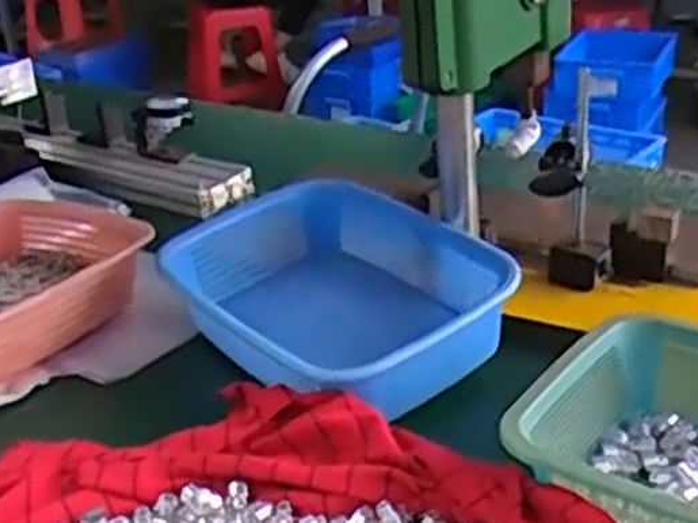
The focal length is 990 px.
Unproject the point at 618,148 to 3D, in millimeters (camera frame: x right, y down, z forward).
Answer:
(518, -217, 1895)

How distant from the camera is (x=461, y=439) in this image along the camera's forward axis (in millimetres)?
769

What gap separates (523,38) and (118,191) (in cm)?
56.5

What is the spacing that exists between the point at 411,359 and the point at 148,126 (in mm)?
580

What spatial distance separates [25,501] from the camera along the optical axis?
642mm

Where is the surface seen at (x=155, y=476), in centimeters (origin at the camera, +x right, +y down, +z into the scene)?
(-12.9, 14.3, 65.6)

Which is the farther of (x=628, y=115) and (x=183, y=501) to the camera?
(x=628, y=115)

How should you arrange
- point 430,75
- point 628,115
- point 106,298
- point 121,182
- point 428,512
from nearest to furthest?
1. point 428,512
2. point 430,75
3. point 106,298
4. point 121,182
5. point 628,115

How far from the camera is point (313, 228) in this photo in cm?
91.8

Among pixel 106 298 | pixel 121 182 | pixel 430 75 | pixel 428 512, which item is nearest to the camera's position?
pixel 428 512

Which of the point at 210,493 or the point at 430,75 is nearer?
the point at 210,493

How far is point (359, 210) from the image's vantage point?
89.9cm

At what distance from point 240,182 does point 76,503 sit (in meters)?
0.548

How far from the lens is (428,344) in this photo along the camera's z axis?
2.295 ft

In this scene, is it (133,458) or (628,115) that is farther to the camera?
(628,115)

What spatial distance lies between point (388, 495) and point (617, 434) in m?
0.168

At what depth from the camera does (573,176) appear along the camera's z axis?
0.810 metres

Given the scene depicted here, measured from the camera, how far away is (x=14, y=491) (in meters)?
0.652

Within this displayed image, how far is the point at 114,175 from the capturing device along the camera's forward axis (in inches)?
46.82

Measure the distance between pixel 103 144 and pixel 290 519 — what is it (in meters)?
0.774

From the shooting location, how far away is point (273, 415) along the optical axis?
0.682 m

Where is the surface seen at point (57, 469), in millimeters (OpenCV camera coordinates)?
(-198, 141, 672)

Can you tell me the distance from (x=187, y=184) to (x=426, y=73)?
49.7cm
